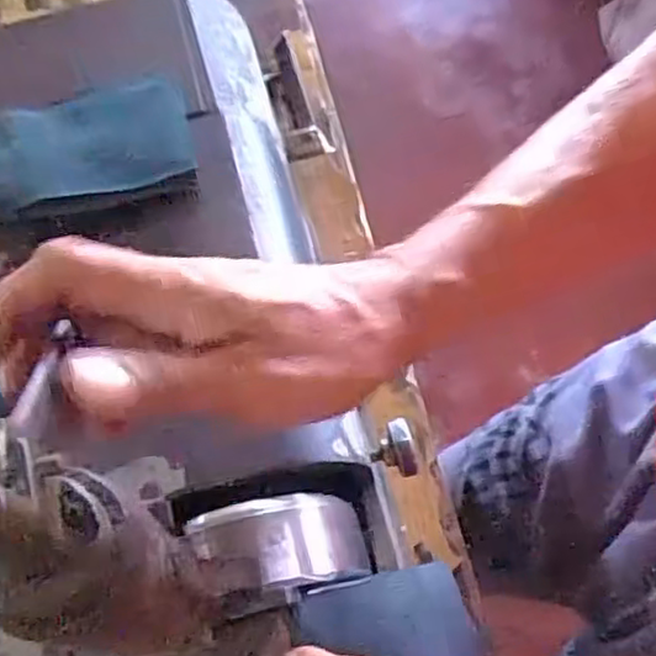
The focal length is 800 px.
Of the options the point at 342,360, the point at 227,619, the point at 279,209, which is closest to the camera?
the point at 342,360

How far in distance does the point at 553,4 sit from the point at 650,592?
166.0 cm

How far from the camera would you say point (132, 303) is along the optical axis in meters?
0.255

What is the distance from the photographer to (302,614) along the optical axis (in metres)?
0.351

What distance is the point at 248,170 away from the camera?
1.514 feet

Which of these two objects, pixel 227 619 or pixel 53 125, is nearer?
pixel 227 619

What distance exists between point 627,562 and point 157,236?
331 mm

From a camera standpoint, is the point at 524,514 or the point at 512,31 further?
the point at 512,31

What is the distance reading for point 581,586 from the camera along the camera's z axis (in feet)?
1.614

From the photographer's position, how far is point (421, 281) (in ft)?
0.936

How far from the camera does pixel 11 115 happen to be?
1.543 feet

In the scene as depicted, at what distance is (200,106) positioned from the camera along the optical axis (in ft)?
1.559

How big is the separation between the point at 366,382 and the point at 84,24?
14.00 inches

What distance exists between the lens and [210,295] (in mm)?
253

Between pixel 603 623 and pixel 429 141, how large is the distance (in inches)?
52.64

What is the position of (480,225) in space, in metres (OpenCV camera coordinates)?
(0.056, -0.038, 0.293)

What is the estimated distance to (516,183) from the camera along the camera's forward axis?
30.9cm

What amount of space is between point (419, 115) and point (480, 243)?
1.455 meters

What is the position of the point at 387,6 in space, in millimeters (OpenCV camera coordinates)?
(130, -696, 1761)

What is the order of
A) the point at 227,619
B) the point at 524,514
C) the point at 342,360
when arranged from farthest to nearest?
the point at 524,514
the point at 227,619
the point at 342,360

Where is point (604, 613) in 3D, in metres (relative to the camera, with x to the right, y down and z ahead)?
(0.168, 0.173, 0.473)

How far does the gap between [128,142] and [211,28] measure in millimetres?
118
